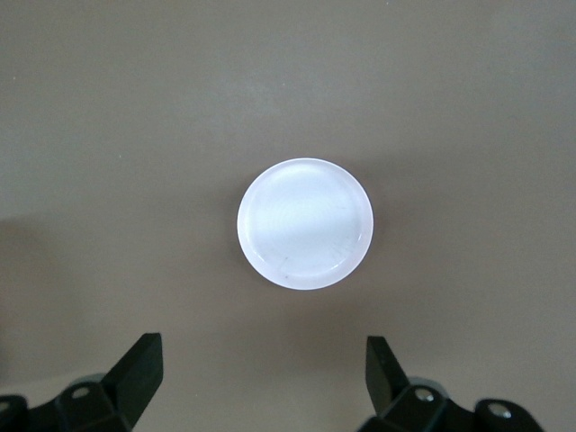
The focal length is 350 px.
The range from the camera to the spot at pixel (44,355) is 539 millimetres.
The range from the camera to the spot at pixel (392,73) is 449 millimetres.
The range from the camera to the spot at pixel (337,280) is 492 millimetres.
The range from the camera to the spot at pixel (112,319) is 525 millimetres.
The range from the camera to the spot at pixel (279,316) is 523 millimetres.
The range from the camera to the spot at pixel (38,173) is 478 millimetres.
